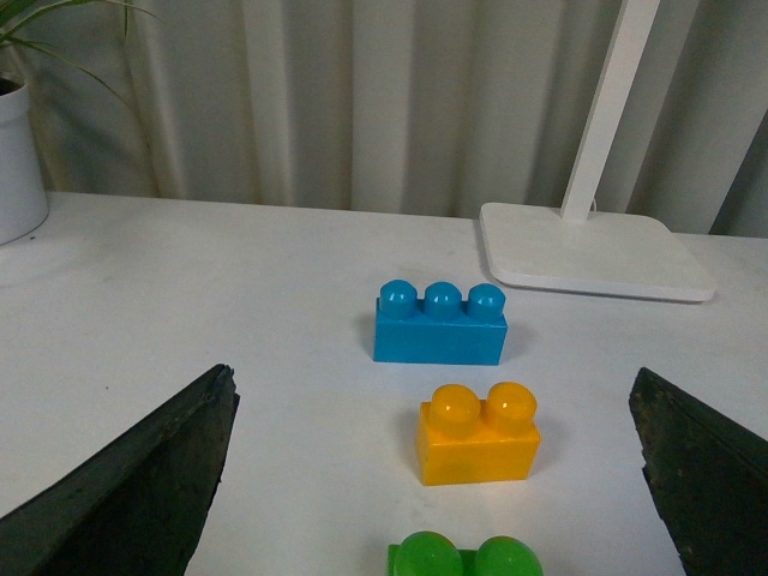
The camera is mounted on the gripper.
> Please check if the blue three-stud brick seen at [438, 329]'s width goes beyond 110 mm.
no
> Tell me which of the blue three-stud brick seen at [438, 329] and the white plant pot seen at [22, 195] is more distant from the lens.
the white plant pot
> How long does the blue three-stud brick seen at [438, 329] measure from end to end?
about 97 mm
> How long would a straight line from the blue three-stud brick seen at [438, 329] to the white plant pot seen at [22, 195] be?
about 462 mm
